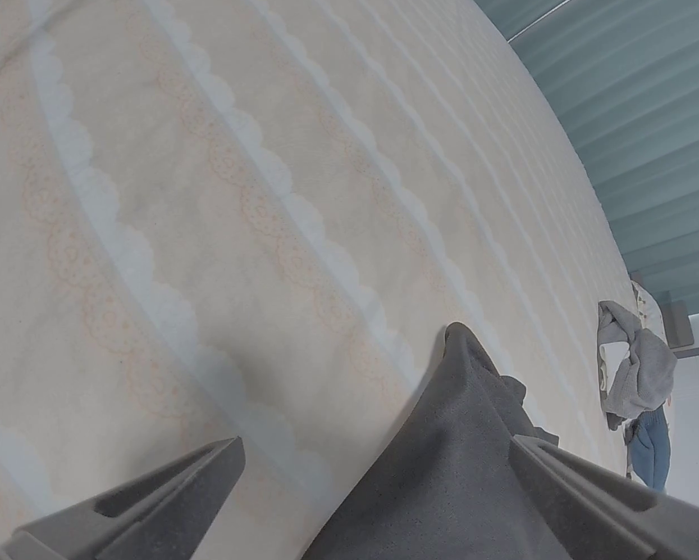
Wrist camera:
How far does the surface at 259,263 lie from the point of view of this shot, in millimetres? 126 mm
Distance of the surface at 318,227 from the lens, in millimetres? 149 mm
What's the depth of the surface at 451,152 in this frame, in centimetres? 24.7 cm
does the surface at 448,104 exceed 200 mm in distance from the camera yes
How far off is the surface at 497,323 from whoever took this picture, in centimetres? 21.5 cm
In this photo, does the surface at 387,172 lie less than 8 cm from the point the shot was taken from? no
